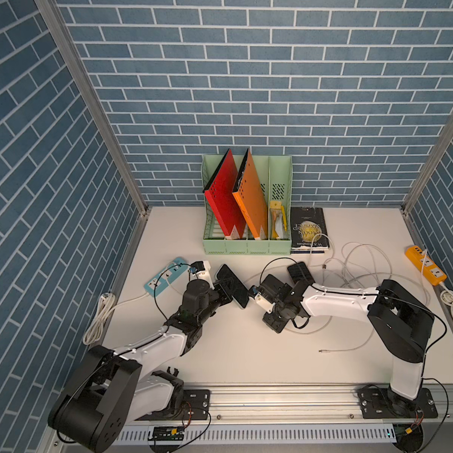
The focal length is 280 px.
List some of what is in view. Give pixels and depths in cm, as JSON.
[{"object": "red folder", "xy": [218, 190], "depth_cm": 88.5}, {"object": "orange folder", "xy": [247, 191], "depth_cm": 89.2}, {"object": "green plastic file organizer", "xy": [274, 173], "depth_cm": 109.0}, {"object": "yellow small booklet", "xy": [279, 216], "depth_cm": 115.0}]
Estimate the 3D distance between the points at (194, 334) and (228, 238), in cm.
41.7
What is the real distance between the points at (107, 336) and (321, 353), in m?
0.668
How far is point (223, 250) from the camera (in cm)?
104.8
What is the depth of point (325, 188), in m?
1.201
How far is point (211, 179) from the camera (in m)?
0.887
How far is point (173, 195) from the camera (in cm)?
122.5
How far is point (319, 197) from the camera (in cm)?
124.2
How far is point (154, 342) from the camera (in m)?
0.545
